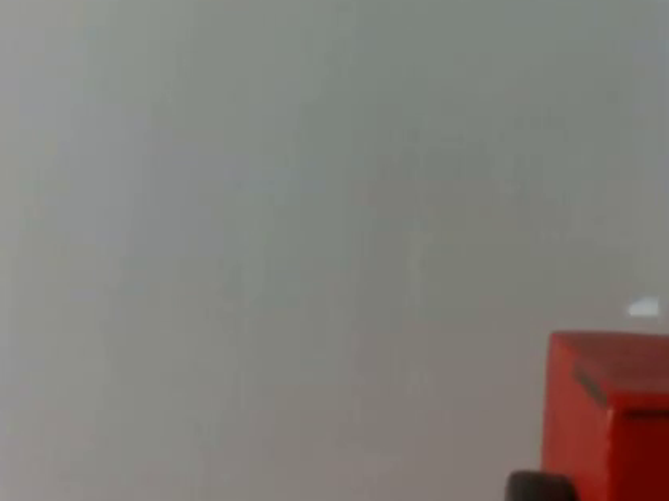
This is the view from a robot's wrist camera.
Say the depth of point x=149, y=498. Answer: The depth is 172 mm.
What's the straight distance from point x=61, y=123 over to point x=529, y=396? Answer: Best guess: 93 mm.
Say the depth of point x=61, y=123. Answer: It's roughly 172 mm from the lens.
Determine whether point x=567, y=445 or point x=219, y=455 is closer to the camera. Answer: Point x=567, y=445 sits closer.
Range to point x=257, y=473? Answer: Looks like 170 mm.
